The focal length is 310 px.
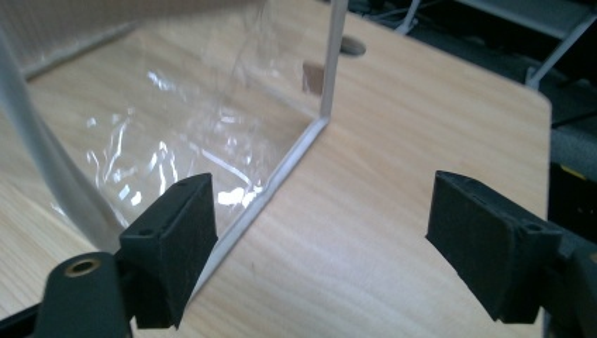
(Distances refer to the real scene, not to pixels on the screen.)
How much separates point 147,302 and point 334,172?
0.205 metres

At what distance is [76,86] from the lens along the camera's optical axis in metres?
0.273

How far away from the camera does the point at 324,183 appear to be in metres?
0.247

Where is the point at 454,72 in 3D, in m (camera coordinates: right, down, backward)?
(0.197, -0.122, -0.385)

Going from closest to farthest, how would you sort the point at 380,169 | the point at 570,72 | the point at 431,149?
the point at 380,169 → the point at 431,149 → the point at 570,72

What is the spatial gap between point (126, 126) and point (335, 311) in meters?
0.218

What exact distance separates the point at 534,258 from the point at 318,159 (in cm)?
20.5

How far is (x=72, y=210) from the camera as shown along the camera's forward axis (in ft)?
0.657

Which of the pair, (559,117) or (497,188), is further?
(559,117)

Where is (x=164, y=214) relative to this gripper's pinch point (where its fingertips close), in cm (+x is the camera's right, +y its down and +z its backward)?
(-3.8, 0.3, 4.7)

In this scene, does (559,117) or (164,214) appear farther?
(559,117)

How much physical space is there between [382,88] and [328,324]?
0.253 metres

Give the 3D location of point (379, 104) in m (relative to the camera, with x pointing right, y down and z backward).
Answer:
(0.085, -0.067, -0.320)

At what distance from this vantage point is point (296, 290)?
0.635ft

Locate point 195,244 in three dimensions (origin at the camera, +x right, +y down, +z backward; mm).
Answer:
(-25, 18, -74)

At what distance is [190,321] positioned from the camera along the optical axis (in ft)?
0.573

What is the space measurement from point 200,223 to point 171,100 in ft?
0.769

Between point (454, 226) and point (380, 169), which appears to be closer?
point (454, 226)

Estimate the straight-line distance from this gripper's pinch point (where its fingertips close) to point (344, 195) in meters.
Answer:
0.135

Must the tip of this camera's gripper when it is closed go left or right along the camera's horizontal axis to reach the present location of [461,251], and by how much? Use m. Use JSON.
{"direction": "right", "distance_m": 0.033}

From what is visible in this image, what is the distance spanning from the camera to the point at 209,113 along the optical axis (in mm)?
276

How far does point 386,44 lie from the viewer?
40.3 cm

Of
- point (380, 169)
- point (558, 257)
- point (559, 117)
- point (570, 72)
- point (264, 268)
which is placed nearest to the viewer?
point (558, 257)

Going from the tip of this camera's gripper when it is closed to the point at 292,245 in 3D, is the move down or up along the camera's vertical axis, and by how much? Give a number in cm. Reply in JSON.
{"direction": "down", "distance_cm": 4.7}

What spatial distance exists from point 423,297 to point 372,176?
0.326ft

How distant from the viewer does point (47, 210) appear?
200mm

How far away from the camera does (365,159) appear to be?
0.885 ft
